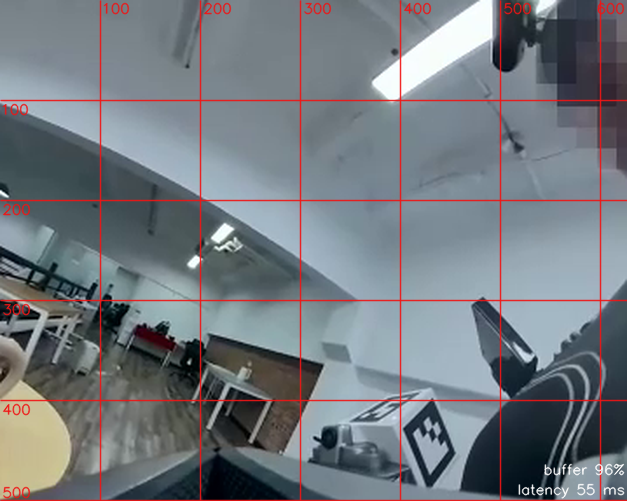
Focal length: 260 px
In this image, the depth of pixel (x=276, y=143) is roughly 9 feet.
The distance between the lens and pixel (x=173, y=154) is 7 feet.
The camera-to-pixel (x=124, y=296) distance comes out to 15 feet.
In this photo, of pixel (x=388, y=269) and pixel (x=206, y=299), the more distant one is pixel (x=206, y=299).
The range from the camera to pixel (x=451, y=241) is 9 feet.
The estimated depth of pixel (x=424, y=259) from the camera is 10 feet.
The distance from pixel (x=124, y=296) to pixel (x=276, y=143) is 14 feet.
